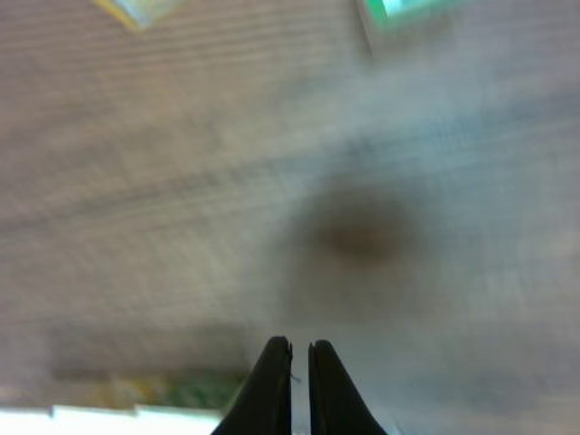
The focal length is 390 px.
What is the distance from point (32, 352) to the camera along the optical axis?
0.573 feet

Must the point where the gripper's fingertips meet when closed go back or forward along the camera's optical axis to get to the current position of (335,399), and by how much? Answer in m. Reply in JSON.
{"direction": "back", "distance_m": 0.028}

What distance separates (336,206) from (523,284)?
7.1 centimetres

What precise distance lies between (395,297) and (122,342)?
0.369ft

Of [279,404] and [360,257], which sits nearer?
[279,404]

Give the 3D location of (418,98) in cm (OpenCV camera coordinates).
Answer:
(4.7, -4.3, 13.9)

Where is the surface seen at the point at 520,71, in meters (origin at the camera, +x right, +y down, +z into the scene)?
(0.080, -0.051, 0.131)

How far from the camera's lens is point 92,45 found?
6.59 inches

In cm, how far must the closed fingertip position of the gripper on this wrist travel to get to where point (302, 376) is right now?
6.0

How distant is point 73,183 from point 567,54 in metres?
0.195

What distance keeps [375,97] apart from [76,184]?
12.8 centimetres

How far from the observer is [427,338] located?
139 millimetres

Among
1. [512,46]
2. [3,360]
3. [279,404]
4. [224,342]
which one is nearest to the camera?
[279,404]

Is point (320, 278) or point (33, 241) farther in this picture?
point (33, 241)

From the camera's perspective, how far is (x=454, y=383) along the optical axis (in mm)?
137

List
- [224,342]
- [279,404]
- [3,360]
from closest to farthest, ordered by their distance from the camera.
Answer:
[279,404], [224,342], [3,360]

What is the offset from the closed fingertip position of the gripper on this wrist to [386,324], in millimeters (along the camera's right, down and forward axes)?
(30, 5, 47)

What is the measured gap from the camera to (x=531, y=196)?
131mm

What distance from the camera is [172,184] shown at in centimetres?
16.0

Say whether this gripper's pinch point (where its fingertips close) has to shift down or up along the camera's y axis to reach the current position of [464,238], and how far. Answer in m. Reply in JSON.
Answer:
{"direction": "up", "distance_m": 0.027}

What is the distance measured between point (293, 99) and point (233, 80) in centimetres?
2.5

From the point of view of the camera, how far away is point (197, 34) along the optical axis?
157 millimetres

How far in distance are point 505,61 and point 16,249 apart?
21.1 cm

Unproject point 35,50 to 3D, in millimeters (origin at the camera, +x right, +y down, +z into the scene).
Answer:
(-109, -72, 173)

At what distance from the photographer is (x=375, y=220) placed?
0.467 feet

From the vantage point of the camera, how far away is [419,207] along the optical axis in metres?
0.139
